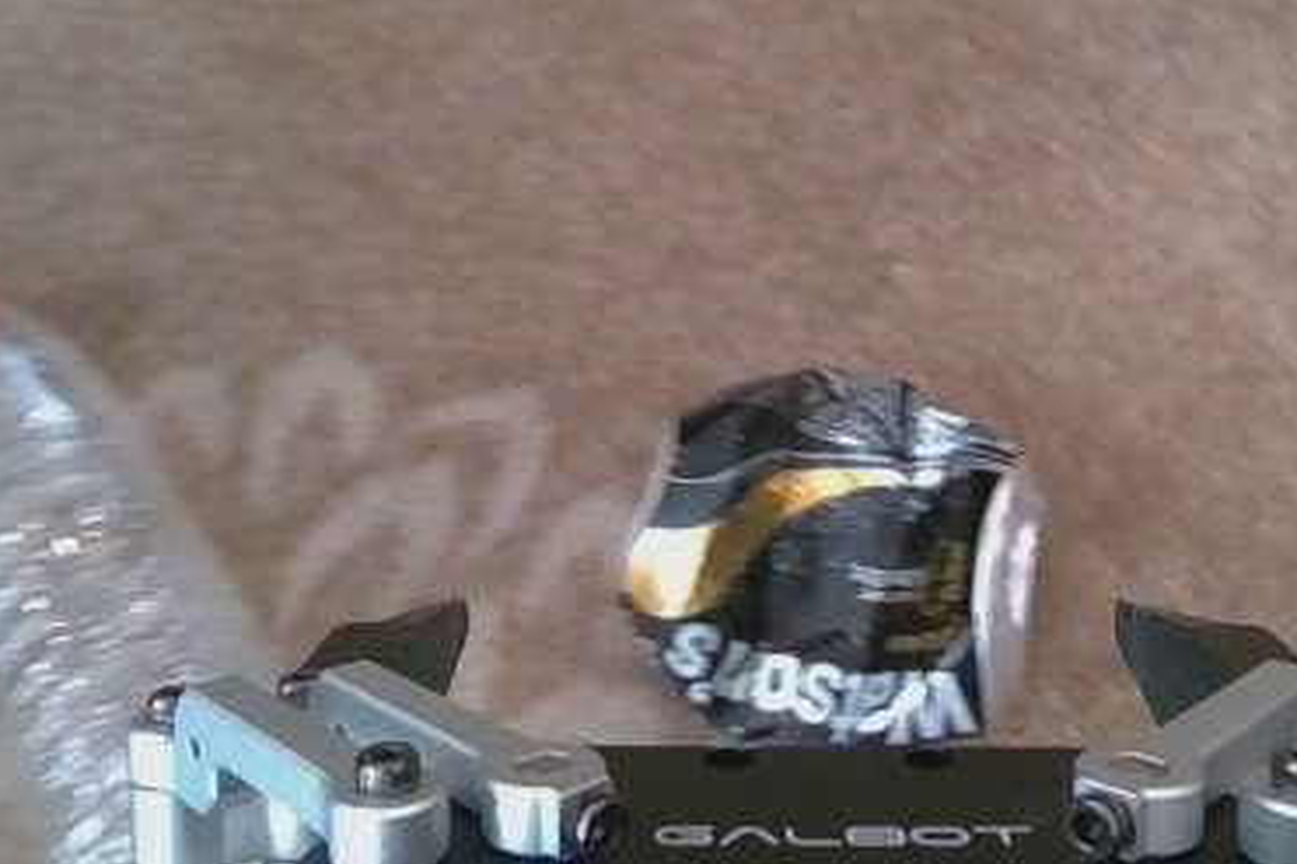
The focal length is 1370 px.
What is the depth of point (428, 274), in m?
0.43
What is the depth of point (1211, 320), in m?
0.41
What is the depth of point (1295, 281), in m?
0.42
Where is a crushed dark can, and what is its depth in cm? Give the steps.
Position in the image: (833, 557)
Edge pixels: (634, 545), (1032, 570)
Size in the image = sqrt((1032 - 634)^2 + (570 - 545)^2) = 399 px
Actual size: about 9.4 cm
Depth = focal length * actual size / size in the image = 1370 * 9.4 / 399 = 32.3 cm
